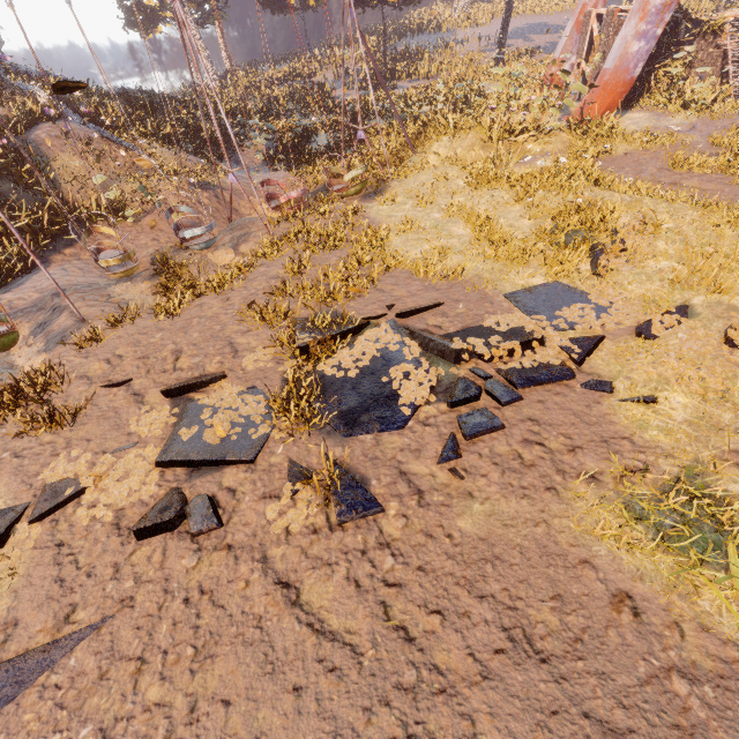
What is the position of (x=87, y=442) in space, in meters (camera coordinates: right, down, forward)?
(-4.94, 1.28, 6.47)

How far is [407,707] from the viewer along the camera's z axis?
3.32m

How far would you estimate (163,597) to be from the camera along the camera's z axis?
4.48 meters

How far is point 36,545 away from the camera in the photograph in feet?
16.9

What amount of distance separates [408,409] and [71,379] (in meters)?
7.22

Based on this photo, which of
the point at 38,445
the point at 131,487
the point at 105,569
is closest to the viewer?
the point at 105,569

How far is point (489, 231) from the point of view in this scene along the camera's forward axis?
9859 millimetres

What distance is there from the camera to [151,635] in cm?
420

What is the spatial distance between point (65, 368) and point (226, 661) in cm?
714

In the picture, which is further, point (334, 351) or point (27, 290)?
point (27, 290)

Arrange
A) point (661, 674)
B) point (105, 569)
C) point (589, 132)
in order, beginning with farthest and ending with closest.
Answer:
point (589, 132) → point (105, 569) → point (661, 674)

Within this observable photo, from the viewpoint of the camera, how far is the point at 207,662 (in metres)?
3.96

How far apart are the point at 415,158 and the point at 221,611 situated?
17.6m

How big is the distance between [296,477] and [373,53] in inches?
1823

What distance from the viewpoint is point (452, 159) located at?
15883 mm

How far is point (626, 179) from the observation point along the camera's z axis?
11.0 m

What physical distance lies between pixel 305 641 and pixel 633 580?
3.64 m

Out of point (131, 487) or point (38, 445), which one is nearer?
point (131, 487)

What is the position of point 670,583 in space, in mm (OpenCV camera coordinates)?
(3275, 2332, 4023)

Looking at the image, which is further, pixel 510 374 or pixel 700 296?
pixel 700 296

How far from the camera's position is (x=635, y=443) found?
17.4ft

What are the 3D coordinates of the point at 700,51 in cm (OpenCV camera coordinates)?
(1596, -1535, 1783)

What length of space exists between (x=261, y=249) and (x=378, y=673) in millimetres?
11122
